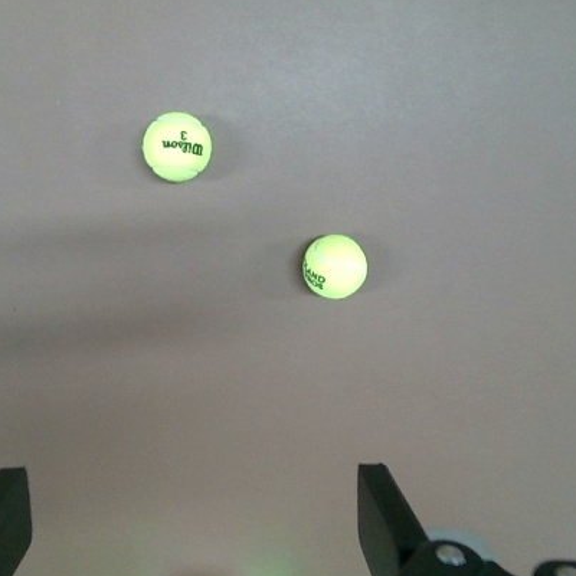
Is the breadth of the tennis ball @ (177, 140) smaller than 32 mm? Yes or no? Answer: No
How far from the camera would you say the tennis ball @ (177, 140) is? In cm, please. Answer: Approx. 54 cm
